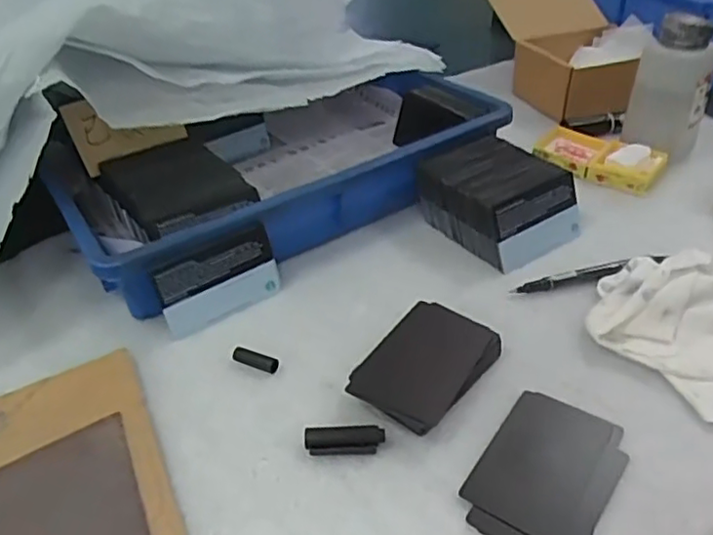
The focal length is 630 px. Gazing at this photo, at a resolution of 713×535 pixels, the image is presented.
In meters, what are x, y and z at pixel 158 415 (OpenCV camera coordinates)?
(-0.119, 0.089, 0.379)

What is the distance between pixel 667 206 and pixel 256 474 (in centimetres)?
39.7

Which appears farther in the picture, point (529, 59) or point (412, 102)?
point (529, 59)

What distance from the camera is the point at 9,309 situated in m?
0.47

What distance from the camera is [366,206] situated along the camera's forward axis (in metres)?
0.52

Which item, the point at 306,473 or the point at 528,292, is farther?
the point at 528,292

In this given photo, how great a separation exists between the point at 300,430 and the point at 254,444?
2.8 centimetres

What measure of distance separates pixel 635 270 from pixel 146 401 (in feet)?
1.10

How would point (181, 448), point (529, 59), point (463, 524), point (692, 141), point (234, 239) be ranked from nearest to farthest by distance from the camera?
point (463, 524) → point (181, 448) → point (234, 239) → point (692, 141) → point (529, 59)

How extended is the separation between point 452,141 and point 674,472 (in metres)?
0.30

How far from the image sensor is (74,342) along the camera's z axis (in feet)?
1.44

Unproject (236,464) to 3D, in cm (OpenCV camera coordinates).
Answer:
(-6.7, 11.0, 35.4)

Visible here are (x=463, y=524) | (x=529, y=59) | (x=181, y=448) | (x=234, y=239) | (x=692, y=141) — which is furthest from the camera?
(x=529, y=59)

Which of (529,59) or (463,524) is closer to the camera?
(463,524)

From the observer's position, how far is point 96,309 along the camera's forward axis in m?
0.46

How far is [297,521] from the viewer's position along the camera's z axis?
32.6 centimetres

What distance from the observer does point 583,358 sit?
40.2cm

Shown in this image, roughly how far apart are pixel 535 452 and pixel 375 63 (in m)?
0.41

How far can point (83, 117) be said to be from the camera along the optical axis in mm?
519

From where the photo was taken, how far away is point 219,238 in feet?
1.43

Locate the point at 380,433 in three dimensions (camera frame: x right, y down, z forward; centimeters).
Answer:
(1.4, 9.4, 35.6)

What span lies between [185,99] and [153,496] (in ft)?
0.99

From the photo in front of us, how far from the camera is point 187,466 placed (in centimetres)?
35.3
